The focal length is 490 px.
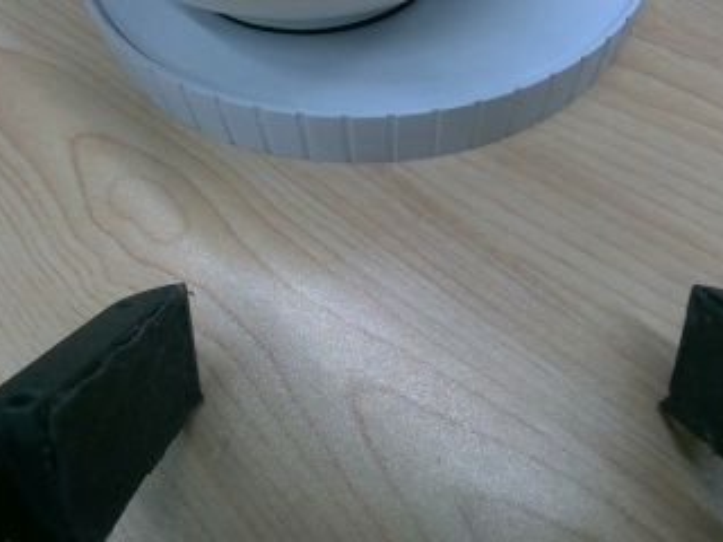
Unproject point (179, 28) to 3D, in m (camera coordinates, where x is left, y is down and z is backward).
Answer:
(0.047, -0.063, -0.129)

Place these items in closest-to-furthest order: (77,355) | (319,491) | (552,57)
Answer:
(77,355)
(319,491)
(552,57)

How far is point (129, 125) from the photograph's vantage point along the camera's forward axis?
132 mm

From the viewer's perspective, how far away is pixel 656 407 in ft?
0.299

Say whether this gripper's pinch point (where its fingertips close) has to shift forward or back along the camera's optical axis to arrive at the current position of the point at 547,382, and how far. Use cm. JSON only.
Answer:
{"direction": "back", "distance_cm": 1.7}

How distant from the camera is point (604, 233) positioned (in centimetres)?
10.9

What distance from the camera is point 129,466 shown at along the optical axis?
0.222 ft

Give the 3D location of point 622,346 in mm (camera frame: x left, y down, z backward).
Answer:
(-53, 15, -97)

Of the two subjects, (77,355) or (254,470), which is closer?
(77,355)

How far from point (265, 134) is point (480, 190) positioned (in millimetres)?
53

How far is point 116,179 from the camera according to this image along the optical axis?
124mm

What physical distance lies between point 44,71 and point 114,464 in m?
0.127

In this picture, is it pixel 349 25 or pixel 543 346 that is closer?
pixel 543 346

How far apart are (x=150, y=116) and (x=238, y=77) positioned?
30 mm

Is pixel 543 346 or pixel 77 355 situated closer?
pixel 77 355

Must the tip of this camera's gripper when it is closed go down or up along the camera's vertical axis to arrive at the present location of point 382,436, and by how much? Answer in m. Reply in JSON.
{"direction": "down", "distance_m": 0.025}

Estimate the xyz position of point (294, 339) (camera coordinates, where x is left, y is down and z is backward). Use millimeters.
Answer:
(13, 14, -102)

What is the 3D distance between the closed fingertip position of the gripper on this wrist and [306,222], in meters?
0.033

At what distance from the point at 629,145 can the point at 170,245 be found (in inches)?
4.49

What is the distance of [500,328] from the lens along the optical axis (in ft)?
0.329

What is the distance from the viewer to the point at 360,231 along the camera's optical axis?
11.3cm

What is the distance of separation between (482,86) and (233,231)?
6.7 cm

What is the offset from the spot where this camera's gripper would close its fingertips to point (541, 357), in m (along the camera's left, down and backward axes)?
(-0.021, 0.011, 0.015)

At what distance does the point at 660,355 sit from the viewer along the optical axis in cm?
9.6

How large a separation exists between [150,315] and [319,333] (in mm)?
37

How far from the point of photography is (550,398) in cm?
9.3

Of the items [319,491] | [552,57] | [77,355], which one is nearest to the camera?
[77,355]
